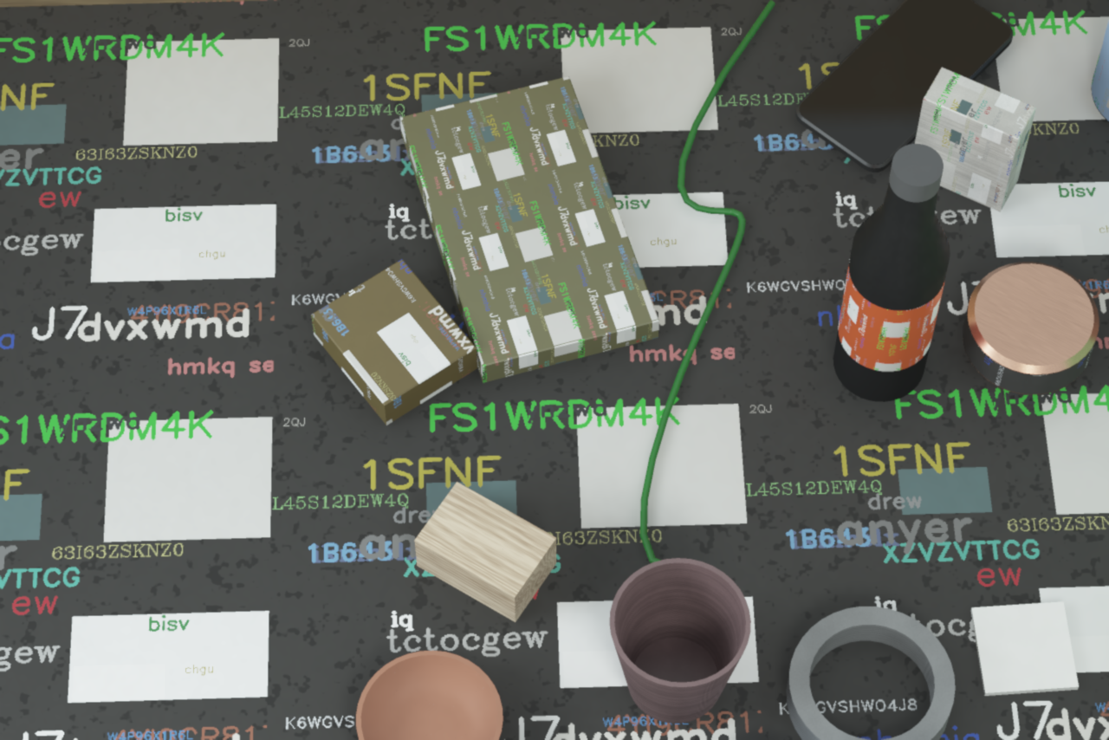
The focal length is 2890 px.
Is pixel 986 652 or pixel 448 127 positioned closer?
pixel 986 652

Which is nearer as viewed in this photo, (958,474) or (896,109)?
(958,474)

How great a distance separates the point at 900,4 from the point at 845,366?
307mm

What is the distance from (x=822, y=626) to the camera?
5.811 feet

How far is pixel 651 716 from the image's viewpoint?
5.785 feet

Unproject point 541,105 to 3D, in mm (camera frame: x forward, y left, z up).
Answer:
(1965, 9, 180)

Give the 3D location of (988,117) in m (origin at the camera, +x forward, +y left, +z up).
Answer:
(1.881, -0.282, 0.164)

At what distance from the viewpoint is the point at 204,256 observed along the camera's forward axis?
1931mm

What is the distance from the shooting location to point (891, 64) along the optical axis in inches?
78.72

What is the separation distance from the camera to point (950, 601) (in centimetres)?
180.6

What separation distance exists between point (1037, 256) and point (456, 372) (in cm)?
39.9

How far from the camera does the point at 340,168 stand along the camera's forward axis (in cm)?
196.6

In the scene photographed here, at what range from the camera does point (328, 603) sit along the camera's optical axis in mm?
1805

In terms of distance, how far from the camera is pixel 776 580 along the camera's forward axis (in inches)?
71.38

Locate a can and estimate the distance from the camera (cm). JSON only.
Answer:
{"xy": [1030, 327], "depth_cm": 186.4}

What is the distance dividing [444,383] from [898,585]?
31.9cm

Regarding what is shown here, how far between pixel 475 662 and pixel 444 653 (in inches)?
1.16

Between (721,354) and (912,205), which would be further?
(721,354)
